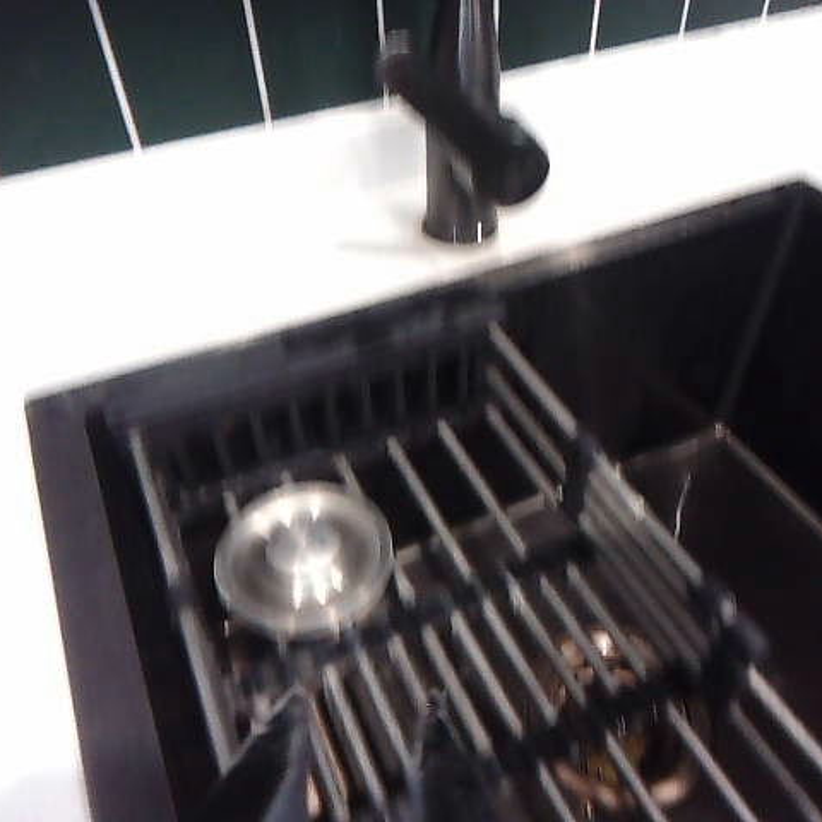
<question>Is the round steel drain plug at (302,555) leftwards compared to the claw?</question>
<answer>yes</answer>
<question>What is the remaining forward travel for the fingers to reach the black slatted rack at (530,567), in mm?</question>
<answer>238 millimeters</answer>
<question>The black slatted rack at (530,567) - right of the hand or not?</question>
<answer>yes</answer>
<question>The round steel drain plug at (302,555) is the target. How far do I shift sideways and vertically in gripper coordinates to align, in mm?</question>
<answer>60 millimeters to the left / 163 millimeters down</answer>
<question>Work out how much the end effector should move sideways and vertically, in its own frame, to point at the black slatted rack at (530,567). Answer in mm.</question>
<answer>51 millimeters to the right / 177 millimeters down</answer>
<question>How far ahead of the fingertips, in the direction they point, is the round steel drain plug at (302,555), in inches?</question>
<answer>9.0 inches</answer>
